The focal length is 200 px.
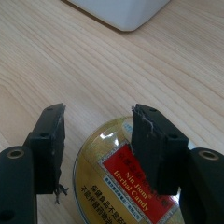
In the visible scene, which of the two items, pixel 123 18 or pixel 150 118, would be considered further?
pixel 123 18

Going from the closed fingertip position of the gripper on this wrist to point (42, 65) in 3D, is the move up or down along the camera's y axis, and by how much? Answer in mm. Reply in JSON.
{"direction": "up", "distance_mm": 44}

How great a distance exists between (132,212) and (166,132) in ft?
0.149

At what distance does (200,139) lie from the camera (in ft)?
0.492

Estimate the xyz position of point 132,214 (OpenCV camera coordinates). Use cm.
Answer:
(0.9, 4.7, 9.6)

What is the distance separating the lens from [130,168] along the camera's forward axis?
0.349 feet

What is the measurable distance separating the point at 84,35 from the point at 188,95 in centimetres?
10.1

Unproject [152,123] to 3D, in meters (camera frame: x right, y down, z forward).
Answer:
(0.015, 0.005, 0.083)

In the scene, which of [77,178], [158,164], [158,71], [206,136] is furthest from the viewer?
[158,71]

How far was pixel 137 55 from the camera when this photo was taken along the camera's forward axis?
0.178 metres

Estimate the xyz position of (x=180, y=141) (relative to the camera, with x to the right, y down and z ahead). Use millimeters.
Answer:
(23, 10, 74)

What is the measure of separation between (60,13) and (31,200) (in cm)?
18.4

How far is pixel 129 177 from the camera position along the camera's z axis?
104mm

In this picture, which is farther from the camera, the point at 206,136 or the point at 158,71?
the point at 158,71

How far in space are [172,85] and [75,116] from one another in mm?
81

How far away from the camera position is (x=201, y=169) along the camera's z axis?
0.216 ft

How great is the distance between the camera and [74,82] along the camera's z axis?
0.504 ft

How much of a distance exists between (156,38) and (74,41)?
0.074 metres

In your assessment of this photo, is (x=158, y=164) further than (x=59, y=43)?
No

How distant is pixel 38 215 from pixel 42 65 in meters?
0.108

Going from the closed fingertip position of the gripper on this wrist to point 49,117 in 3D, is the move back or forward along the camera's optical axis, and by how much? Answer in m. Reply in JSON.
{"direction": "back", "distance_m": 0.026}

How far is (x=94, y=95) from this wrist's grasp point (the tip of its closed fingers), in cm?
4.3

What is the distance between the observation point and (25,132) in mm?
128

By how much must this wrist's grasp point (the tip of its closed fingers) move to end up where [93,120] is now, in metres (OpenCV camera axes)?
(-0.004, 0.000, 0.029)

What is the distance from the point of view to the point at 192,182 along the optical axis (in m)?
0.068

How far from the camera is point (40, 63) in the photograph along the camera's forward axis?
0.157m

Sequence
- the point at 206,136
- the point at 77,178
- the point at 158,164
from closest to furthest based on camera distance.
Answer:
the point at 158,164 → the point at 77,178 → the point at 206,136
